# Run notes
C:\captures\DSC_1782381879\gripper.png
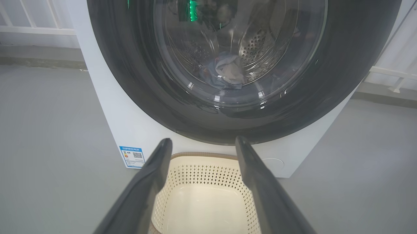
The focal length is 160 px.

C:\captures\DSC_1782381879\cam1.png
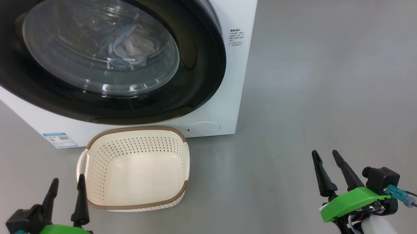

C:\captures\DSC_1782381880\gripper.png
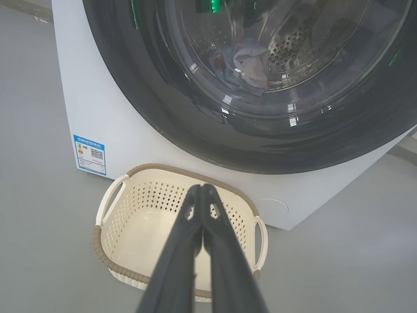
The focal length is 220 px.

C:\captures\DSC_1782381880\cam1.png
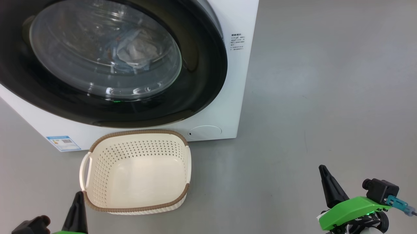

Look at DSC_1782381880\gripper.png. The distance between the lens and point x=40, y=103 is 24 inches.
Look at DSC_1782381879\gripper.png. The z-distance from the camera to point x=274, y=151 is 18 inches.
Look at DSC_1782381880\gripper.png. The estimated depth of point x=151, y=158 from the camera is 18 inches.
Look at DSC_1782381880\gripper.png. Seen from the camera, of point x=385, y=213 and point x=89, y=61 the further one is point x=385, y=213.
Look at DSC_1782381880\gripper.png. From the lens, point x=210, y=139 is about 14 inches away.
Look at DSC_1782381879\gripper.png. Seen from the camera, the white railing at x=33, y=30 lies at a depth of 35 inches.
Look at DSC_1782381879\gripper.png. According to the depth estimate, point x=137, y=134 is 17 inches from the camera.
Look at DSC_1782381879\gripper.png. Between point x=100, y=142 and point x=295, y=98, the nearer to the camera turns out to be point x=295, y=98.
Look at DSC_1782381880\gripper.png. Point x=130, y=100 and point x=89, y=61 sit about 3 inches from each other.
